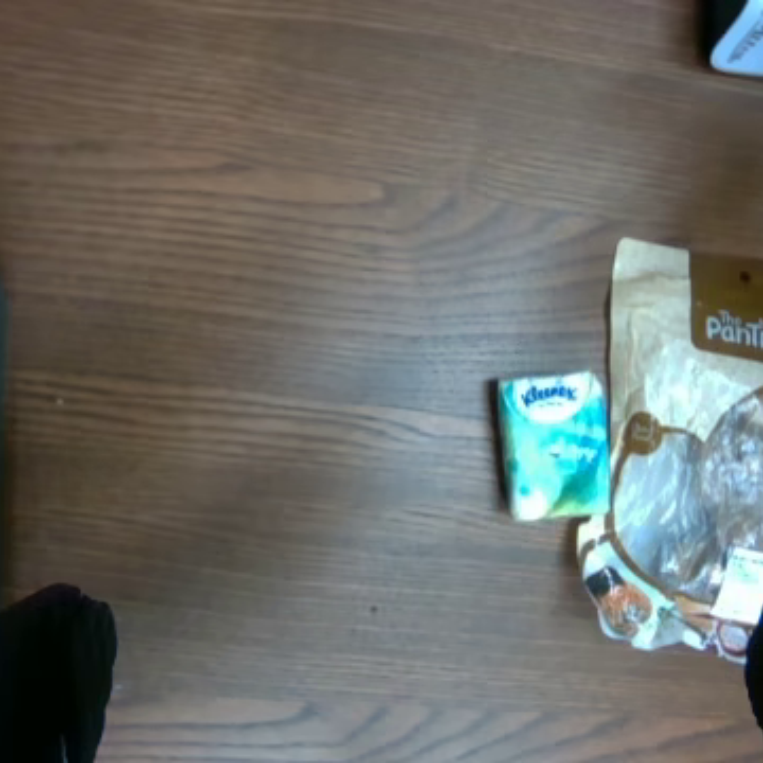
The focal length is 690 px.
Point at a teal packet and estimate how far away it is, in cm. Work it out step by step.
Position in the image: (554, 405)
Edges: (549, 376), (560, 516)
Size in the image = sqrt((560 - 549)**2 + (516 - 376)**2) = 140 px
Actual size ~ 7.3 cm
Distance from the camera = focal length * actual size / size in the image = 690 * 7.3 / 140 = 36.0 cm
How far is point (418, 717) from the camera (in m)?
0.378
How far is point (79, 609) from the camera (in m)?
0.091
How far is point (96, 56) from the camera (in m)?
0.364
